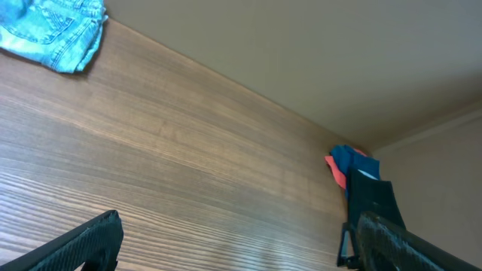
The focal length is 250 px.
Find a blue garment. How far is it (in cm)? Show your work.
Location: (349, 159)
Edges: (331, 152), (379, 177)
Span in the image = √((379 - 331)² + (177 - 152)²) = 54 px
True span ≈ 20.8 cm
Depth = focal length × true span / span in the image = 250 × 20.8 / 54 = 96.3 cm
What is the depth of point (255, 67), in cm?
78.4
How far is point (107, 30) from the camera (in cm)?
64.4
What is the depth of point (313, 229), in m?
0.680
